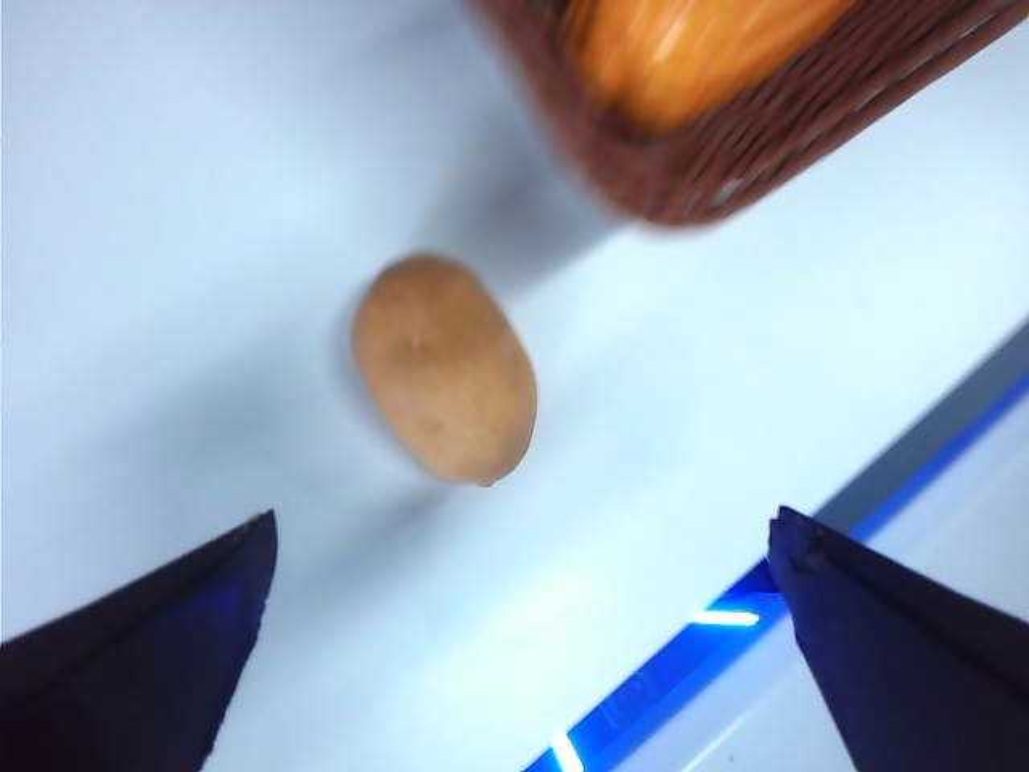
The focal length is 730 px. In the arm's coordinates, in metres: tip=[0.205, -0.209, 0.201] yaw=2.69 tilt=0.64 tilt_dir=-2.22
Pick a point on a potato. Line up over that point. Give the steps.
Potato: pixel (444, 369)
Where the gripper would land: (467, 563)
Gap right in the picture: about -0.013 m
Gap up in the picture: about 0.064 m
Picture right, in the arm's axes = (cos(yaw), sin(yaw)) = (cos(2.69), sin(2.69)) = (-0.900, 0.436)
Picture up, in the arm's axes = (-sin(yaw), cos(yaw)) = (-0.436, -0.900)
Move = gap right * picture right + gap up * picture up = -0.013 * (-0.900, 0.436) + 0.064 * (-0.436, -0.900) = (-0.016, -0.063) m
New position = tip + move = (0.205, -0.209) + (-0.016, -0.063) = (0.189, -0.272) m
Length of the move = sqrt((-0.016)^2 + (-0.063)^2) = 0.065 m
Lined up before the move (within 0.02 m)? 0.065 >= 0.02, so no
